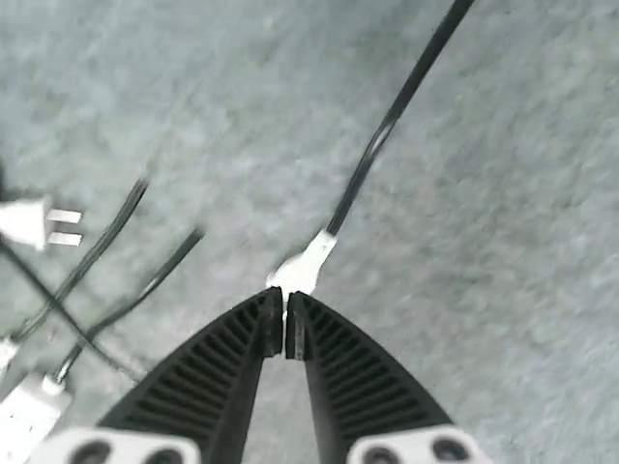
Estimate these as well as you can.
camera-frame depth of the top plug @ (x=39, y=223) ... 228 mm
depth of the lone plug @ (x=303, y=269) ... 229 mm
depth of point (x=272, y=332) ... 117 mm
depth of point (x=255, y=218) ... 221 mm
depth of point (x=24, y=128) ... 211 mm
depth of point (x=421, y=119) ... 200 mm
